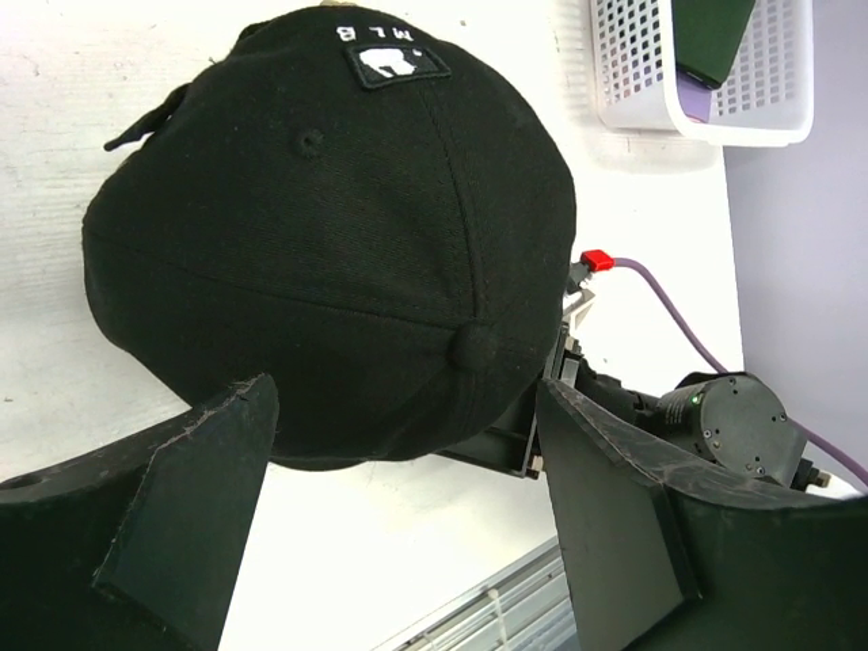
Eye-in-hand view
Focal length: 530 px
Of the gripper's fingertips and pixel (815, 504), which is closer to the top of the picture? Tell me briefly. The gripper's fingertips are closer to the top edge than pixel (815, 504).
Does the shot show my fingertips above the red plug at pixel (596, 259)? No.
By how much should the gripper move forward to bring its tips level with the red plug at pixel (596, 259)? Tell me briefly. The red plug at pixel (596, 259) is 20.0 centimetres ahead.
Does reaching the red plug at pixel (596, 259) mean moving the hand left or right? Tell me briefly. Right.
